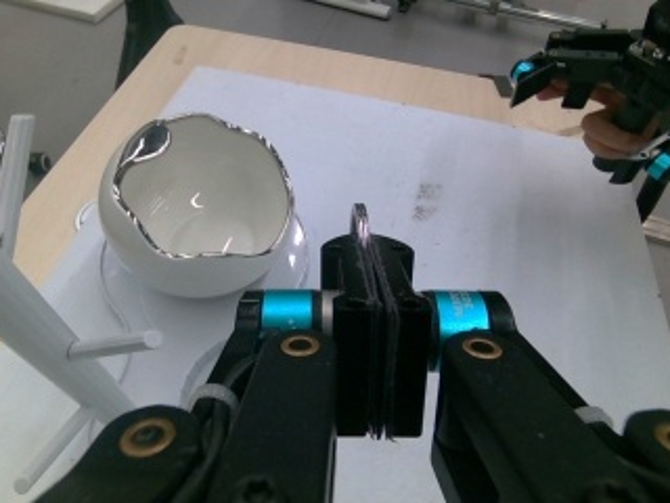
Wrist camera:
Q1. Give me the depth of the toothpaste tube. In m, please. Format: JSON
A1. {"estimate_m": null}

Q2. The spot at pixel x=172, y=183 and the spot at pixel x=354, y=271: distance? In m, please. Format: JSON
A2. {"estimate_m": 0.283}

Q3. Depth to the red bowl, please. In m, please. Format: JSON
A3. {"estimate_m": null}

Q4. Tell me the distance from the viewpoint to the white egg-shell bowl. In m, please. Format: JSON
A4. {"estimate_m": 0.359}

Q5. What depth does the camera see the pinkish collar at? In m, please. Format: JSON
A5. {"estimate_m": null}

